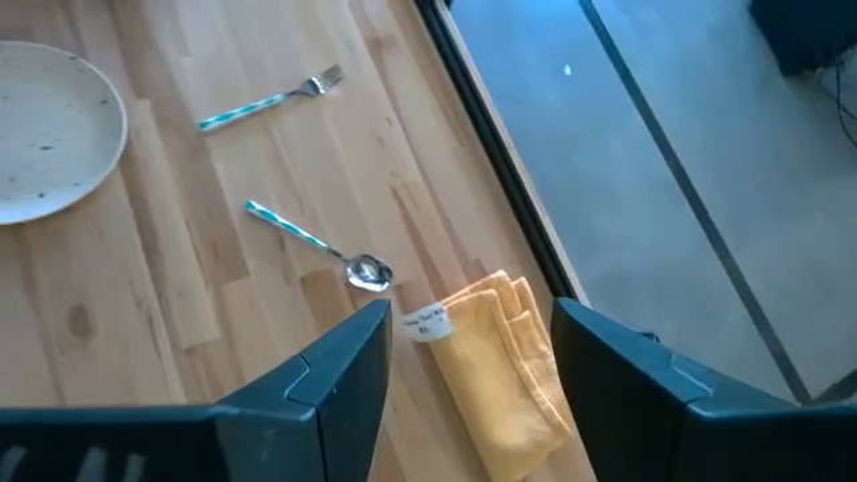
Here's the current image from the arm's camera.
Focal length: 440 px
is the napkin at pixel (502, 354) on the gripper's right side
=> yes
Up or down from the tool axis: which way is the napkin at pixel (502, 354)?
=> down
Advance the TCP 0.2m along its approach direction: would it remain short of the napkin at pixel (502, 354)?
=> yes
